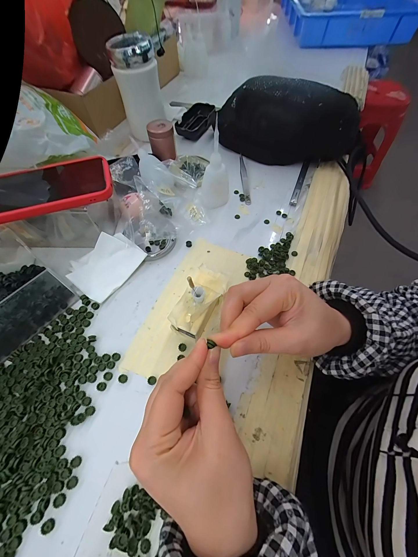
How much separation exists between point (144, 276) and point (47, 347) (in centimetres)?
13.6

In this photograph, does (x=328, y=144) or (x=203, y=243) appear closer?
(x=203, y=243)

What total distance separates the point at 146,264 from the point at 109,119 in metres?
0.359

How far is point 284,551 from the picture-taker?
0.121m

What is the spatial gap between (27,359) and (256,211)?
361 mm

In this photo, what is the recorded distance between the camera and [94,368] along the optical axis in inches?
9.54

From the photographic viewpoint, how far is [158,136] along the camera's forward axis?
14.72 inches

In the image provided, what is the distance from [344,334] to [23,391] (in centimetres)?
32.5

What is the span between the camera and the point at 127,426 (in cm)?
22.0

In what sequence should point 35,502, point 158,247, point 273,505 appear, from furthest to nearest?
point 158,247 > point 35,502 > point 273,505

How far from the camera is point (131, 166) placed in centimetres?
37.2

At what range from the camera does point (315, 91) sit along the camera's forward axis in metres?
0.329

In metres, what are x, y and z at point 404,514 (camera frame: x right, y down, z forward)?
(0.140, 0.169, 0.159)

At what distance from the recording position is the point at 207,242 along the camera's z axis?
330 mm

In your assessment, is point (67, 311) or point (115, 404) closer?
point (115, 404)

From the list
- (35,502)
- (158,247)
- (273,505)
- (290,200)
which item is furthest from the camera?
(290,200)

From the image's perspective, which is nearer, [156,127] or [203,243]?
[203,243]

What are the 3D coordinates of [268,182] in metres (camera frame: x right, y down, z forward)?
(0.107, -0.172, 0.396)

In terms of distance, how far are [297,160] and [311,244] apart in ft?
0.655

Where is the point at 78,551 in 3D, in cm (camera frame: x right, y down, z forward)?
(-10.6, 22.1, 17.9)

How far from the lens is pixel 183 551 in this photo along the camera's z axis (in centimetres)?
13.2

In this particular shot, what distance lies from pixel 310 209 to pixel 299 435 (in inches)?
12.04

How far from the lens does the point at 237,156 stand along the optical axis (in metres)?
0.435
